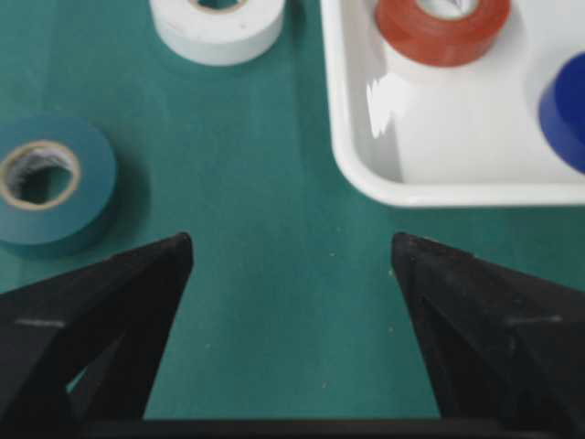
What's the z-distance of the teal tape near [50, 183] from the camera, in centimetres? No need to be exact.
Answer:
30 centimetres
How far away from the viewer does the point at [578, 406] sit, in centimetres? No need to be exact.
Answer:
8 centimetres
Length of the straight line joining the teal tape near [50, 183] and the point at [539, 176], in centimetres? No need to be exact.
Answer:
25 centimetres
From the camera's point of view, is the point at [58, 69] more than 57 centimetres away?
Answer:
No
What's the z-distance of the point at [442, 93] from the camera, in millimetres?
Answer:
332 millimetres
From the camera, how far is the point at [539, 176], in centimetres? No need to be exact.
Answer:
31 centimetres
